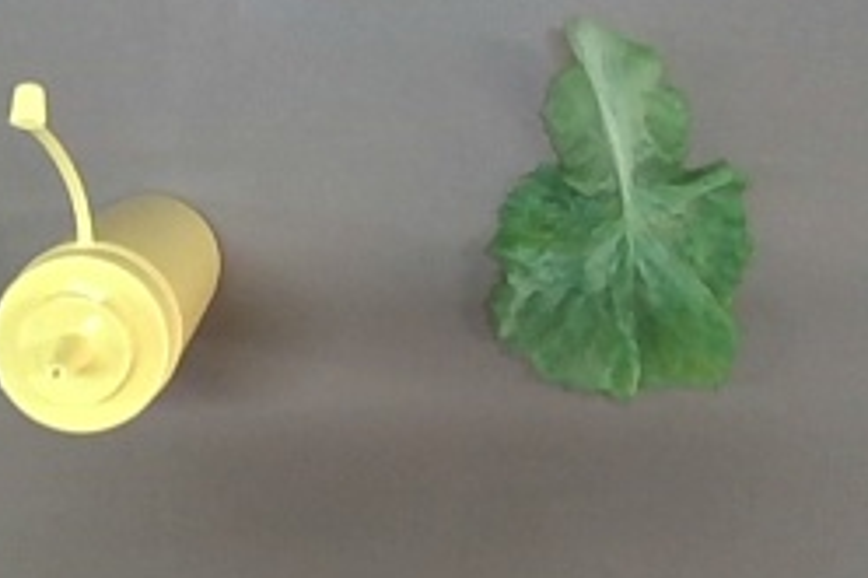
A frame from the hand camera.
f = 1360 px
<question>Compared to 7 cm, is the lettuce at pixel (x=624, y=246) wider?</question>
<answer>yes</answer>
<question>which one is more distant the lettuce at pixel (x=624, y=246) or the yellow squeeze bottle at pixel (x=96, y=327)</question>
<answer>The lettuce, I'd say.</answer>
